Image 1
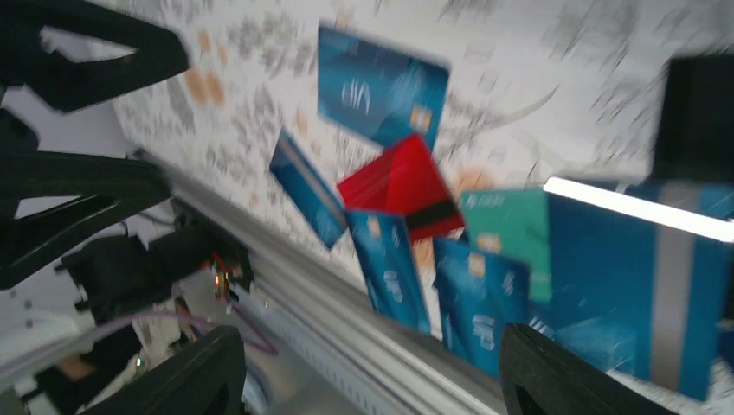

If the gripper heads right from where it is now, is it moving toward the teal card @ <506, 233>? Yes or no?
Yes
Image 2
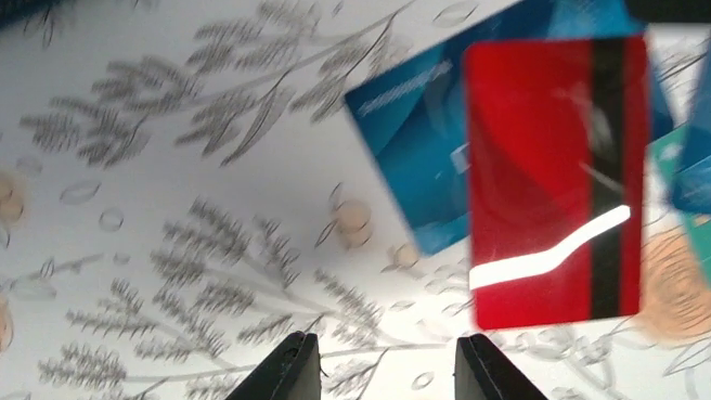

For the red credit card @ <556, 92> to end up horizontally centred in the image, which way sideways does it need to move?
left
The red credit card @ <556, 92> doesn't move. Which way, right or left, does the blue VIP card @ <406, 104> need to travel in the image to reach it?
right
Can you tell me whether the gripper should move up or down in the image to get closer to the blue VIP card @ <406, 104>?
up
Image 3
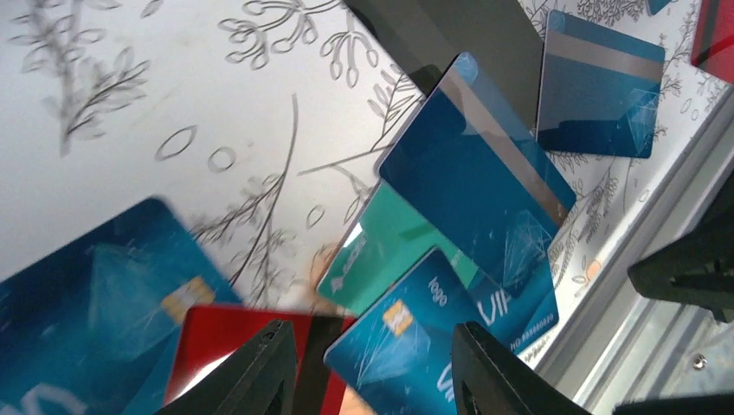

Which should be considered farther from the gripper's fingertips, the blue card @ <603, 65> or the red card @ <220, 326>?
blue card
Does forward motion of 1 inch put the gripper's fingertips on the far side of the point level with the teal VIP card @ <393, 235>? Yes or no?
No
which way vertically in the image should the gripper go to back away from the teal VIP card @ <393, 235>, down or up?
down
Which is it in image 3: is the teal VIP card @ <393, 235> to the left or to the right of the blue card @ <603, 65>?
left
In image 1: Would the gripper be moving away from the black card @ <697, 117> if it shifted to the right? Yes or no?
No
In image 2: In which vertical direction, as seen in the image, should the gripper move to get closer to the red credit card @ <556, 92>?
up
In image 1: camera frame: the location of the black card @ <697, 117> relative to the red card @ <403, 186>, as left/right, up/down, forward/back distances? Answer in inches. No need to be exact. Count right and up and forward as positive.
3, 1, -4
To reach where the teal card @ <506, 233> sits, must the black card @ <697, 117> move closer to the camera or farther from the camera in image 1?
farther
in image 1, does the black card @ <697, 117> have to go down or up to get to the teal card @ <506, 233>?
down
